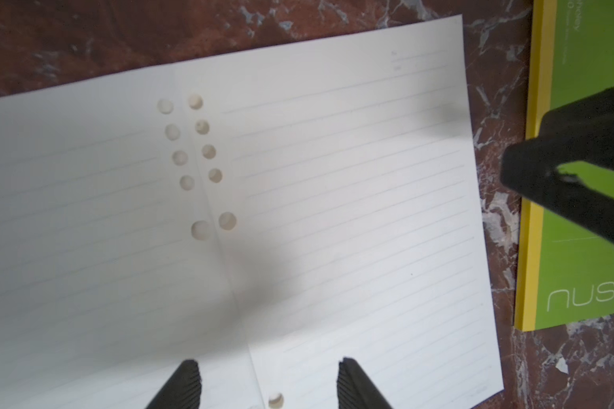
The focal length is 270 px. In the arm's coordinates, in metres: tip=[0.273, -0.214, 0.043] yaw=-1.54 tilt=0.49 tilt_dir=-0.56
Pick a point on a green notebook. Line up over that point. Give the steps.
Green notebook: at (580, 278)
Spot straight below the gripper: (251, 334)
Gap right in the image ≈ 0.224 m
Gap up in the image ≈ 0.008 m
Image right, in the arm's axes = (cos(yaw), sin(yaw)) = (cos(-1.54), sin(-1.54)) = (0.031, -1.000)
Image up, in the arm's axes = (-sin(yaw), cos(yaw)) = (1.000, 0.031)
Move = gap right · image right + gap up · image up = 0.224 · (0.031, -1.000) + 0.008 · (1.000, 0.031) = (0.015, -0.224) m
New position = tip + move = (0.273, -0.214) + (0.015, -0.224) = (0.288, -0.438) m
Distance to move = √(0.015² + (-0.224)²) = 0.225 m
Lined up before moving (within 0.02 m)? 0.225 ≥ 0.02, so no
